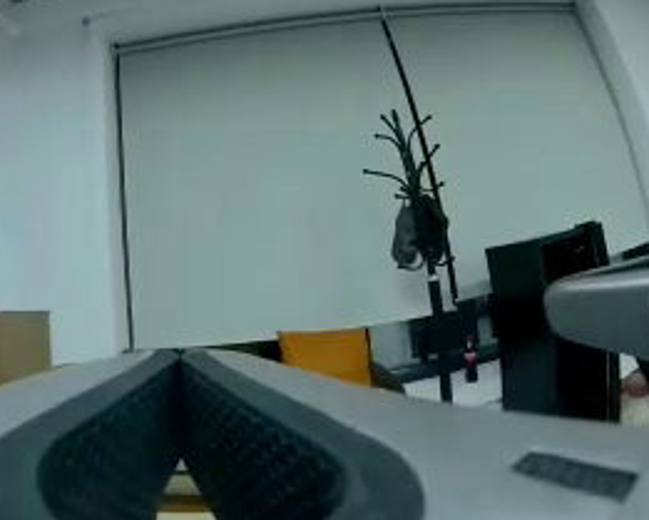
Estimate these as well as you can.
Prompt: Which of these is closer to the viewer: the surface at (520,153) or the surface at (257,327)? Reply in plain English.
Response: Looks like the surface at (257,327).

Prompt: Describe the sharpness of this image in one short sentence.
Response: The image is soft and somewhat blurry, with little fine detail.

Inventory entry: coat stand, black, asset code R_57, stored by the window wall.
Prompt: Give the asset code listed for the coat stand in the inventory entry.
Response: R_57

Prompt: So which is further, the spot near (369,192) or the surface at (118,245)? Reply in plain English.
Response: The spot near (369,192) is farther.

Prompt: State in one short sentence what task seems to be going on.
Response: No clear task is visible; the gripper's fingers are together and no object is plainly being handled.

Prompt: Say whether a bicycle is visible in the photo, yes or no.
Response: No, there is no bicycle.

